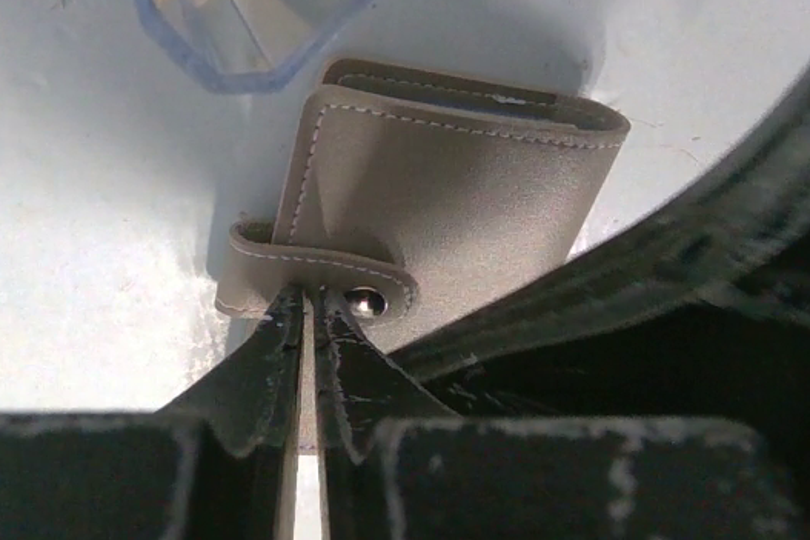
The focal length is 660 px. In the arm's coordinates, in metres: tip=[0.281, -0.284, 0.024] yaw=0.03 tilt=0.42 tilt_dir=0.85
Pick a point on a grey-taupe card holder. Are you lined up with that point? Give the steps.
Grey-taupe card holder: pixel (449, 166)
Where the gripper would land: (290, 260)
Error right in the image ≈ 0.030 m
Error up in the image ≈ 0.031 m
Image right, in the arm's axes = (cos(yaw), sin(yaw)) = (cos(0.03), sin(0.03)) = (1.000, 0.030)
Image up, in the arm's axes = (-sin(yaw), cos(yaw)) = (-0.030, 1.000)
Move = error right × image right + error up × image up = 0.030 × (1.000, 0.030) + 0.031 × (-0.030, 1.000) = (0.029, 0.032) m
Target = tip + move = (0.281, -0.284) + (0.029, 0.032) = (0.310, -0.252) m
Distance to move = √(0.029² + 0.032²) = 0.043 m
Lined up (within 0.02 m)? 0.043 ≥ 0.02, so no
